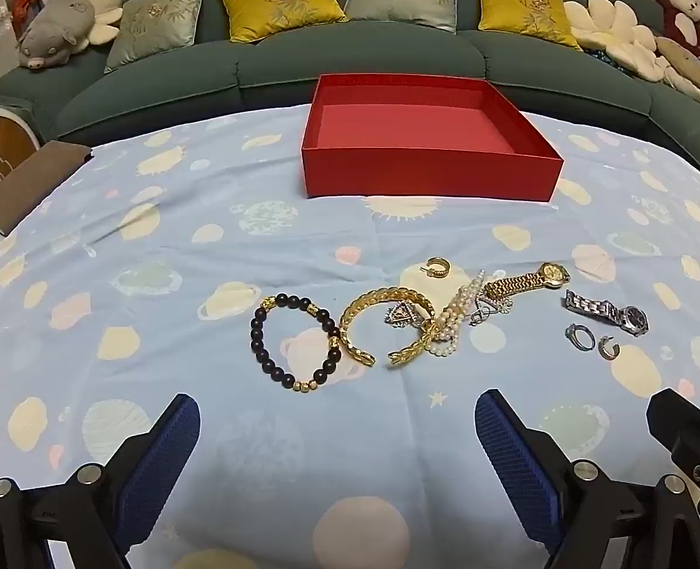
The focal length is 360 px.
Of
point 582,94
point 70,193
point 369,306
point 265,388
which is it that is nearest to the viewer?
point 265,388

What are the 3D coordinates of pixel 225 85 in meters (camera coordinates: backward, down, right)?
(-0.864, -0.566, -0.344)

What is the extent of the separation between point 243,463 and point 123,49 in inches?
61.40

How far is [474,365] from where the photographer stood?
0.671 feet

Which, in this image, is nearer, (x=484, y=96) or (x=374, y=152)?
(x=374, y=152)

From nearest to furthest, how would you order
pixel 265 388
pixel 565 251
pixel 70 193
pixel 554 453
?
pixel 554 453, pixel 265 388, pixel 565 251, pixel 70 193

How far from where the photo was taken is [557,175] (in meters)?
0.290

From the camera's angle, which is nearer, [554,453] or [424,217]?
[554,453]

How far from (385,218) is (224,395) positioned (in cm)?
18.7

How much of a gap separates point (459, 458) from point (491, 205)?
22.6cm

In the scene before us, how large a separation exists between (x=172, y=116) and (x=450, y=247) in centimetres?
99.0

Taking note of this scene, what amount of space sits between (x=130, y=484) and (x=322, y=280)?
0.199 metres

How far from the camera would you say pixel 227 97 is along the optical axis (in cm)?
89.1

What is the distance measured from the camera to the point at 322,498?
15.7cm

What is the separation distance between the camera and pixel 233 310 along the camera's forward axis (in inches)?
9.36

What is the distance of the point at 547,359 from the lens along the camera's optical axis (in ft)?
0.668

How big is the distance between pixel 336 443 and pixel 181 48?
1407mm

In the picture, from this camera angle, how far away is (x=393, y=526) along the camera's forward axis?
0.146 meters

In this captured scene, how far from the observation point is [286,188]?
1.093ft

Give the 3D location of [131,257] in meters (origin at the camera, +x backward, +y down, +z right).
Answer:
(-0.280, -0.026, -0.194)

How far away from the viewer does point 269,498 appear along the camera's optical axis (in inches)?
6.13

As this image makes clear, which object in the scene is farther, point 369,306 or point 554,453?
point 369,306

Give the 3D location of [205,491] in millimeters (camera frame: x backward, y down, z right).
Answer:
(-156, 108, -76)
